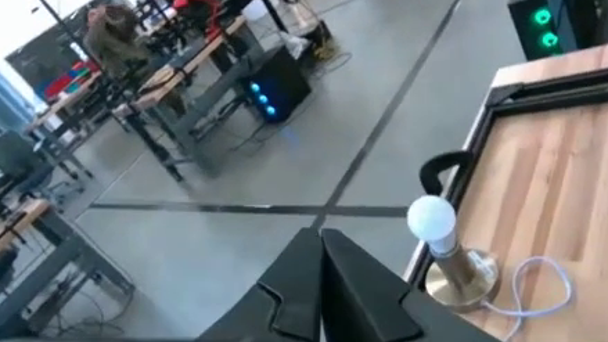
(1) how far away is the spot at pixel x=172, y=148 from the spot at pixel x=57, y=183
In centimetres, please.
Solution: 269.8 centimetres
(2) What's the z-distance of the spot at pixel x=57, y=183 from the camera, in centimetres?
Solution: 574.4 centimetres
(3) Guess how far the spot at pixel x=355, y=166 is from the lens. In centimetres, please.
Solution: 276.9 centimetres
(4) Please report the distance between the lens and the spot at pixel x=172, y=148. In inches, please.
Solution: 159.1 inches
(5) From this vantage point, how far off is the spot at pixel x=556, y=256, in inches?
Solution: 23.3 inches
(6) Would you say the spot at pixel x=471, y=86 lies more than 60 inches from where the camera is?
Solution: yep
